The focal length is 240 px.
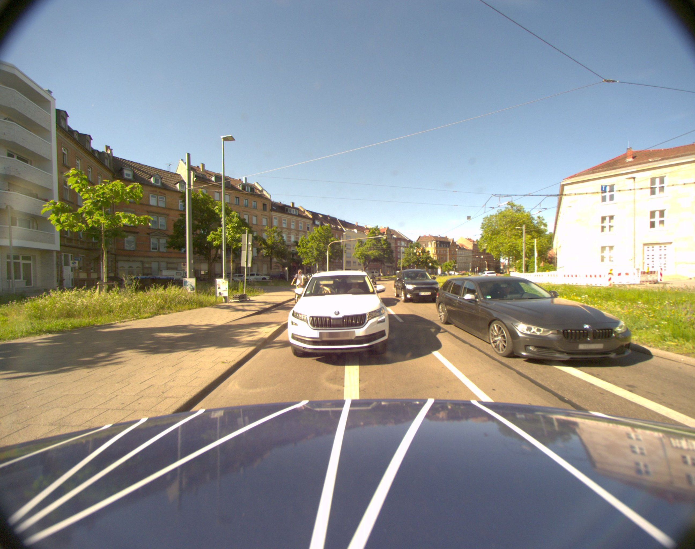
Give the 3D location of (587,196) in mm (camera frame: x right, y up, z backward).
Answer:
(28698, 9639, -29312)

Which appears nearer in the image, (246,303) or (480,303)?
(480,303)

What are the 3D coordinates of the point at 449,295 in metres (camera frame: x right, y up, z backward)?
(2.83, -0.51, -6.89)

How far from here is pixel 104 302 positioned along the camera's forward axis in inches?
340

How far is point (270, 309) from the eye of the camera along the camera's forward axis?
11.7m

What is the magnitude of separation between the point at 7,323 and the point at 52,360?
6005 mm

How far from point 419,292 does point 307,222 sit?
5775 centimetres

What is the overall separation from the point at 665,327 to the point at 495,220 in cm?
6049

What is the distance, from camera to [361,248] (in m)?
61.0

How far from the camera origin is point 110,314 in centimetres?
799

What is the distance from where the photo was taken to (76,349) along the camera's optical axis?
513cm

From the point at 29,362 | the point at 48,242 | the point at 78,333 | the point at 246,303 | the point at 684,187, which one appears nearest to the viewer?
the point at 29,362

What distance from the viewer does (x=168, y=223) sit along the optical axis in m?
40.6

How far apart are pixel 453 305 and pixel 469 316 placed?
0.95m

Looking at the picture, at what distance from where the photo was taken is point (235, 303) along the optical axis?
13252 millimetres

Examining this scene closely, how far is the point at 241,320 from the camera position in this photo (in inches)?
348

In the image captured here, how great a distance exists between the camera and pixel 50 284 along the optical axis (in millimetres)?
23473

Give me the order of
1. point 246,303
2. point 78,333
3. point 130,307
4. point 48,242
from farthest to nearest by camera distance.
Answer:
point 48,242 → point 246,303 → point 130,307 → point 78,333

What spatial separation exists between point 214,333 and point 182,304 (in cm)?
475

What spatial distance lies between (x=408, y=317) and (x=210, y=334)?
6412 millimetres

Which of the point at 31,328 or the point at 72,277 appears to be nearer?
the point at 31,328

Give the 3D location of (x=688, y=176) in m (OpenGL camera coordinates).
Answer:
(34.36, 10.16, -24.66)

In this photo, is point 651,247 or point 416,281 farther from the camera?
point 651,247
